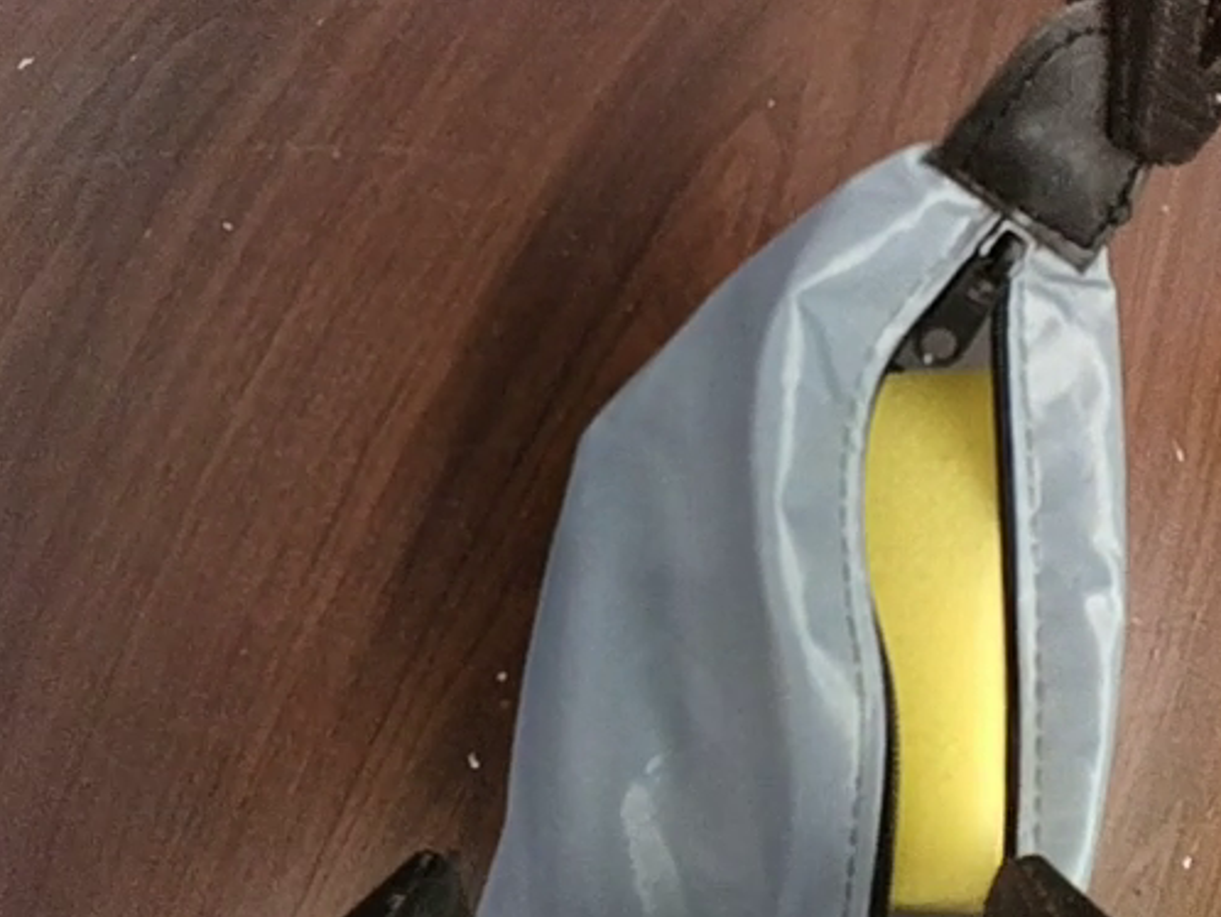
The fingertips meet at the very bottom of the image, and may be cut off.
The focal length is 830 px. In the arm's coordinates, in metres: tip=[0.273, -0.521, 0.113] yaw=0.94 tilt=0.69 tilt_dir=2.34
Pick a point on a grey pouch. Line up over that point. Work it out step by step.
Grey pouch: pixel (690, 883)
Spot straight below the gripper: (721, 893)
Gap right in the image ~ -0.004 m
Gap up in the image ~ 0.001 m
Image right, in the arm's axes = (cos(yaw), sin(yaw)) = (cos(0.94), sin(0.94)) = (0.590, 0.808)
Image up, in the arm's axes = (-sin(yaw), cos(yaw)) = (-0.808, 0.590)
Move = gap right * image right + gap up * image up = -0.004 * (0.590, 0.808) + 0.001 * (-0.808, 0.590) = (-0.003, -0.003) m
Goal = tip + move = (0.273, -0.521) + (-0.003, -0.003) = (0.270, -0.524) m
Distance to move = sqrt((-0.003)**2 + (-0.003)**2) = 0.004 m
Lined up before moving (within 0.02 m)? 0.004 < 0.02, so yes
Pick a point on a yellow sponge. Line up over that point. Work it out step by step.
Yellow sponge: pixel (935, 540)
Spot straight below the gripper: (721, 893)
Gap right in the image ~ 0.029 m
Gap up in the image ~ 0.048 m
Image right, in the arm's axes = (cos(yaw), sin(yaw)) = (cos(0.94), sin(0.94)) = (0.590, 0.808)
Image up, in the arm's axes = (-sin(yaw), cos(yaw)) = (-0.808, 0.590)
Move = gap right * image right + gap up * image up = 0.029 * (0.590, 0.808) + 0.048 * (-0.808, 0.590) = (-0.022, 0.052) m
Goal = tip + move = (0.273, -0.521) + (-0.022, 0.052) = (0.251, -0.469) m
Distance to move = sqrt((-0.022)**2 + 0.052**2) = 0.056 m
Lined up before moving (within 0.02 m)? 0.056 >= 0.02, so no
